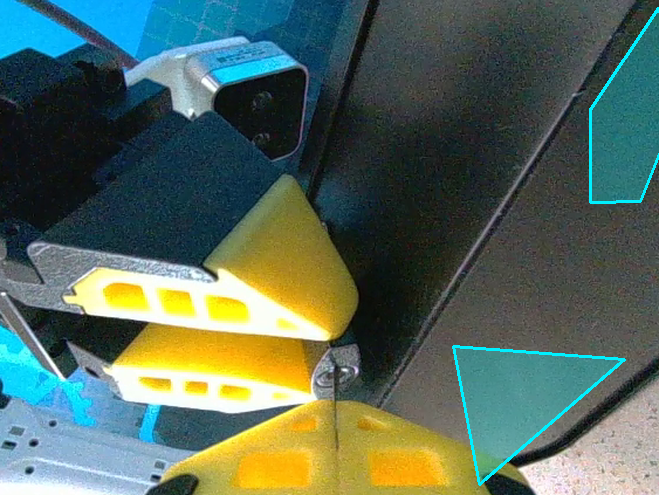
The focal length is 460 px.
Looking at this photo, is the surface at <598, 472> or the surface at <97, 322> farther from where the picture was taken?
the surface at <598, 472>
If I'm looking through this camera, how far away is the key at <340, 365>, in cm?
11.5cm
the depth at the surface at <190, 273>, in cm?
9.5cm
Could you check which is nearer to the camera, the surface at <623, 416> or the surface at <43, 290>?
the surface at <43, 290>
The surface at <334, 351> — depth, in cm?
11.1cm
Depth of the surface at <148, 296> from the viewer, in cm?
10.2cm
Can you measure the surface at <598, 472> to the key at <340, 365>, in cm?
21.1cm
